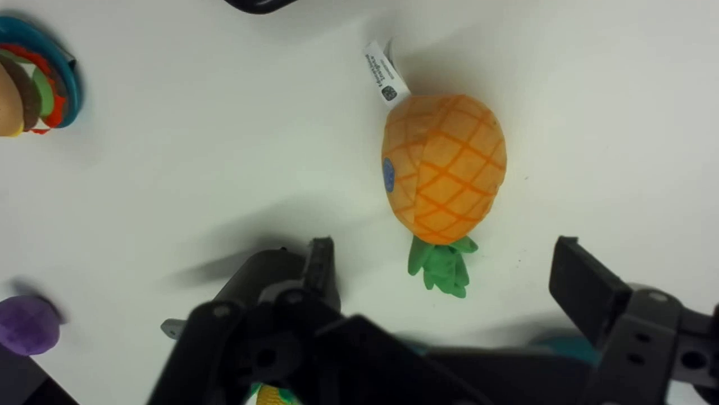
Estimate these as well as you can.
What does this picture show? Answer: A black gripper is over a white surface with a plush pineapple in the middle, a toy burger on a blue plate at the upper left, and a round purple object at the lower left.
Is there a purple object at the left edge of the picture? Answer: Yes, there is.
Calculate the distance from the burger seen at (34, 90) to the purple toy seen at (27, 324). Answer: That's roughly 14.8 inches.
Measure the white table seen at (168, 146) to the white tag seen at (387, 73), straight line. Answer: The distance is about 9.1 inches.
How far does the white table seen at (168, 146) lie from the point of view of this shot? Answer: It's roughly 15.2 inches from the lens.
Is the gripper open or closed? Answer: It is open.
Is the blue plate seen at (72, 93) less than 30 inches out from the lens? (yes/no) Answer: yes
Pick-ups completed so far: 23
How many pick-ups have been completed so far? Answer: 23 pick-ups have been completed so far.
